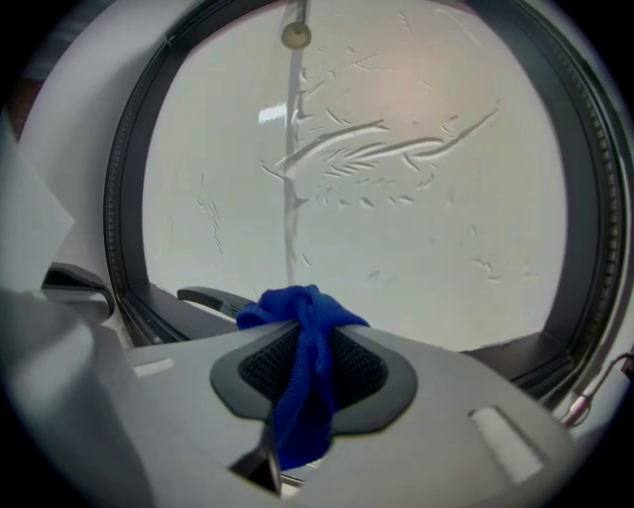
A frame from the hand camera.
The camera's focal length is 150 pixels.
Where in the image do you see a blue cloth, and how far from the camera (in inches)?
(296, 308), 4.1 inches
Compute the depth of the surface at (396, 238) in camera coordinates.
Approximately 4.6 inches.
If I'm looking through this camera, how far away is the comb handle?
No comb handle in view, so I can't say.
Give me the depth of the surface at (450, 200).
3.9 inches.
